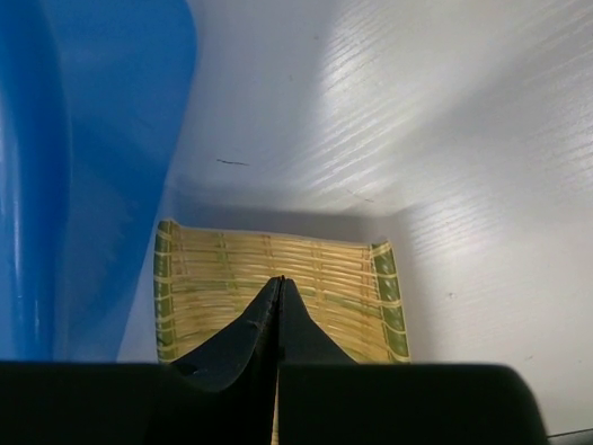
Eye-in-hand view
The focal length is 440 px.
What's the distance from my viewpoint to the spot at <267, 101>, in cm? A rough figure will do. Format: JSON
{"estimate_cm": 22}
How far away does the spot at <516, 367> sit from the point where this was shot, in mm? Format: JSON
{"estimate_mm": 253}
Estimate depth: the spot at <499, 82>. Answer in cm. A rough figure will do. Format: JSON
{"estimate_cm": 19}
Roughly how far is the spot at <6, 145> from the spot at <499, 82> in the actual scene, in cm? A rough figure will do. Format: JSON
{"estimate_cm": 18}
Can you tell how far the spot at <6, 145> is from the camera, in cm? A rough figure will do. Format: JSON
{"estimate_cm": 9}
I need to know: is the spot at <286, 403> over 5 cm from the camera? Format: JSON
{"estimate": false}
